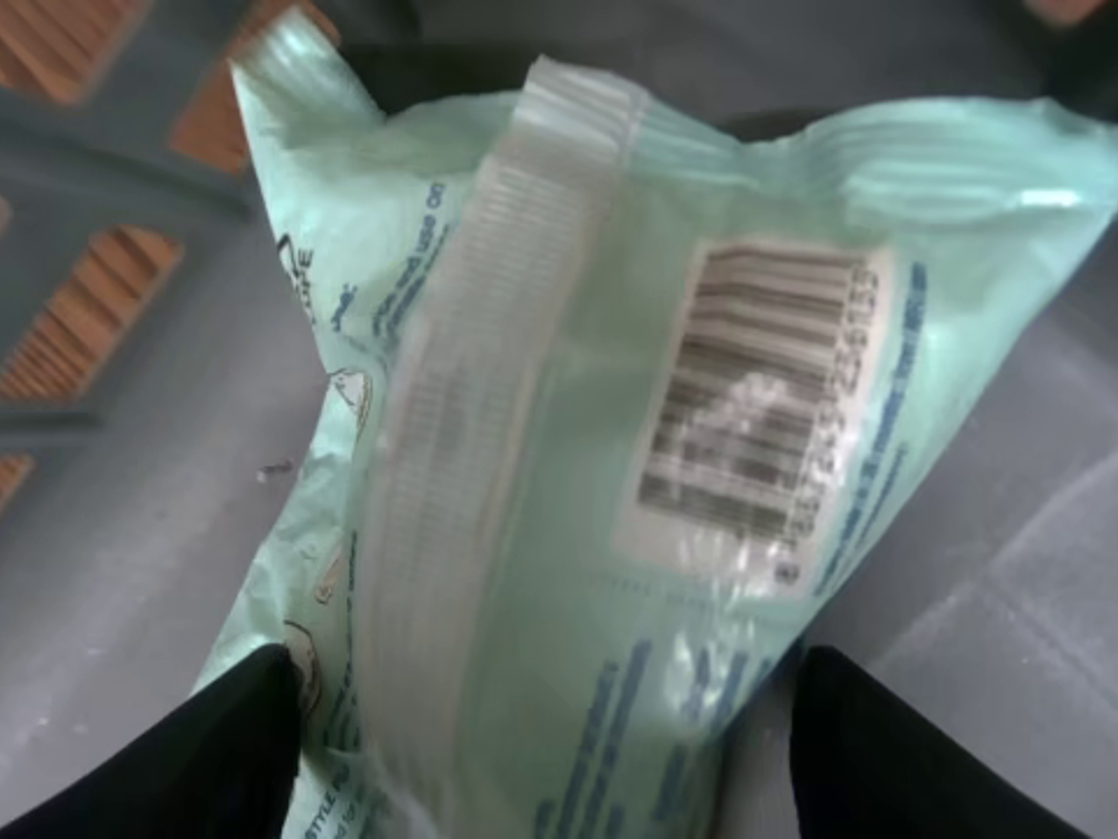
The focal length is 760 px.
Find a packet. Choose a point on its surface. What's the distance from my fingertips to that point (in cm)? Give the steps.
Where the fingertips would meet: at (531, 689), depth ≈ 9.5 cm
Packet: at (718, 318), depth ≈ 7.3 cm
Forward = object depth - fingertip depth = 7.3 - 9.5 = -2.2 cm
Right of the fingertips ≈ 1.8 cm
Down from the fingertips ≈ -4.4 cm
Total distance = √(forward² + right² + down²) = √((-2.2)² + 1.8² + (-4.4)²) = 5.2 cm
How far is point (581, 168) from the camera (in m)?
0.079
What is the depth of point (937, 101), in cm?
8.1
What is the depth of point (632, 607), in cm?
7.5
